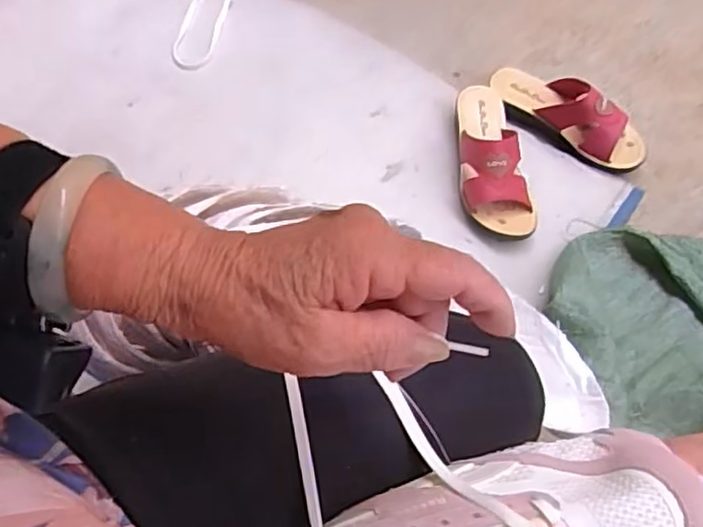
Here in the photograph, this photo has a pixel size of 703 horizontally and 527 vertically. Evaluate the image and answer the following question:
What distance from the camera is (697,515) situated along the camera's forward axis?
0.312m

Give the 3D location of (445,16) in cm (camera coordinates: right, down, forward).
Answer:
(14.8, -38.9, 102.9)

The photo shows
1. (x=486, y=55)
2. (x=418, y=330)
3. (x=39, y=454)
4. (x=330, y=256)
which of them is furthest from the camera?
(x=486, y=55)

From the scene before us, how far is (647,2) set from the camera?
1.020 meters

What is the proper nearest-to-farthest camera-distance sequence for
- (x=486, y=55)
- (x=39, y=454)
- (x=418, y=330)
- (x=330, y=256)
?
(x=330, y=256) → (x=418, y=330) → (x=39, y=454) → (x=486, y=55)

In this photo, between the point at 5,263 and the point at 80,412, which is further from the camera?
the point at 80,412

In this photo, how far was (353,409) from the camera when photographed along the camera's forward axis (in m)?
0.370

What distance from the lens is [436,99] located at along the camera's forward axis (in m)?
0.961

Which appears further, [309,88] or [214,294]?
[309,88]

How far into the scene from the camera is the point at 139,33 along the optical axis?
104.2 centimetres

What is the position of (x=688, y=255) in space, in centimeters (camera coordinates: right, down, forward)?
(41.7, -1.0, 80.9)

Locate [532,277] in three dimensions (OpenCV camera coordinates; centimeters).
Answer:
(22.7, 1.8, 81.8)

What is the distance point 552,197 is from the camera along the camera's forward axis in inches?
34.03

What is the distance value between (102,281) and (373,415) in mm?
185

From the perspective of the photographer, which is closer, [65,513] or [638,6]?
[65,513]

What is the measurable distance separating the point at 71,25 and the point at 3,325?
0.937m

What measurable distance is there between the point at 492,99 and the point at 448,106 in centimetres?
7.5

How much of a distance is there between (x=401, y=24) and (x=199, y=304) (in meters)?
0.902

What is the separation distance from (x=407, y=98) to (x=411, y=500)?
2.445 ft

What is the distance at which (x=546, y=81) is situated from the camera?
928mm

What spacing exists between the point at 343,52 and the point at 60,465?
80.8 centimetres

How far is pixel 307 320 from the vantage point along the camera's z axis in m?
0.229

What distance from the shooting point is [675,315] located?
79.5 centimetres
